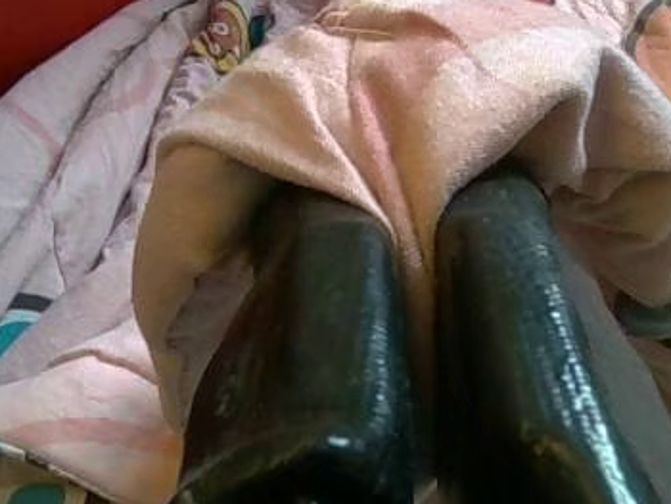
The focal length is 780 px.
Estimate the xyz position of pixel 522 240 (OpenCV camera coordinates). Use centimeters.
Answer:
(1.7, -0.1, 6.8)

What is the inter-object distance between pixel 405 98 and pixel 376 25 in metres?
0.02

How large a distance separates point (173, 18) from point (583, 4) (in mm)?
344

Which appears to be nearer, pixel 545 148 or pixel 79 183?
pixel 545 148

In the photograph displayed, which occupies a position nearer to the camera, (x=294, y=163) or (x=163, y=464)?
(x=294, y=163)

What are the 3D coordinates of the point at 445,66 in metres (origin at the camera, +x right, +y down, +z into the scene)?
(0.012, -0.021, 0.086)

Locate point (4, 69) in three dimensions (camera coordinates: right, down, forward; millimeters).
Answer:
(-233, -129, 547)

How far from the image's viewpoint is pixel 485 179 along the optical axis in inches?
3.15

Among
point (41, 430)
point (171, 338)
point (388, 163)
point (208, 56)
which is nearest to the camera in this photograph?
point (388, 163)

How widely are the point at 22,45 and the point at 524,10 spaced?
52.1cm

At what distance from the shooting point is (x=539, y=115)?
8.4 centimetres

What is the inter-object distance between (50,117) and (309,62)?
1.574 feet

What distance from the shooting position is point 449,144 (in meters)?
0.08

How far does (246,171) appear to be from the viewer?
3.34 inches

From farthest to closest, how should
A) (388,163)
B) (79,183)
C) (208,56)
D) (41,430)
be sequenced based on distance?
(208,56) → (79,183) → (41,430) → (388,163)

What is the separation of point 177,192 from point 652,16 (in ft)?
2.01

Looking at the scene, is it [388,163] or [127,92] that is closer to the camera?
[388,163]

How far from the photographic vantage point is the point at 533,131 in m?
0.09

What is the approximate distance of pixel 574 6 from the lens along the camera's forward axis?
24.61 inches

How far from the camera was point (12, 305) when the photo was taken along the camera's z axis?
0.44 m

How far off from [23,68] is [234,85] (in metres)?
0.53

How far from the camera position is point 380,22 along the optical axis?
95 millimetres

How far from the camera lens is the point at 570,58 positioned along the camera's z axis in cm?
9.1
